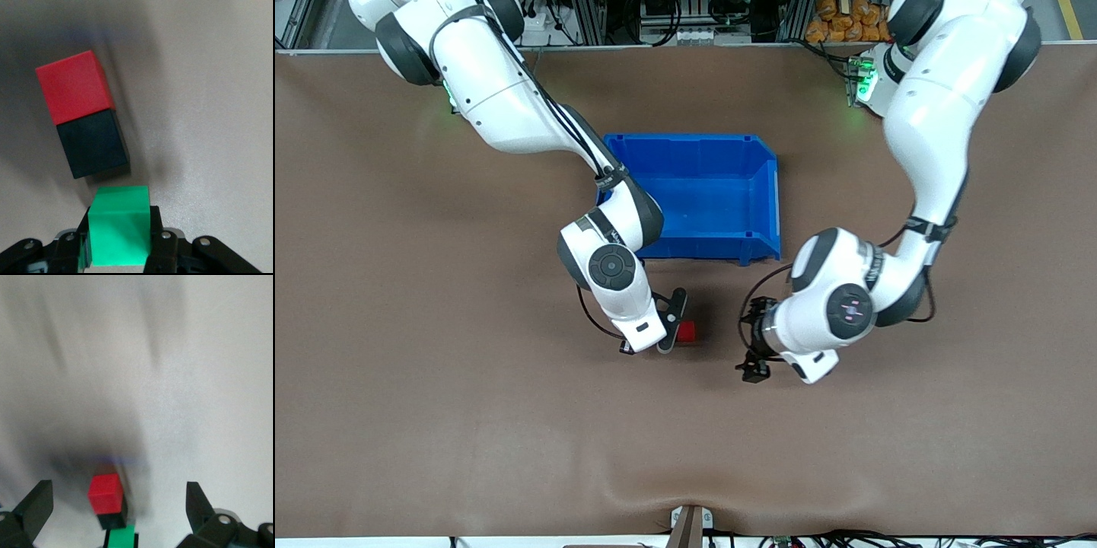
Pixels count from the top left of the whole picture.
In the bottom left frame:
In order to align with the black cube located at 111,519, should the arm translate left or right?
Left.
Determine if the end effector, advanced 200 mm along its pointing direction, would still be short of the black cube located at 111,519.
No.
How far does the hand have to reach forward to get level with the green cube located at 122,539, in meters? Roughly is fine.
0.09 m.
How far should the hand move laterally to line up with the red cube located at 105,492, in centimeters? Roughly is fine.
Left 2 cm.
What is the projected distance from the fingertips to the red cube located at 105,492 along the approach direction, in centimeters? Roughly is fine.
8 cm.
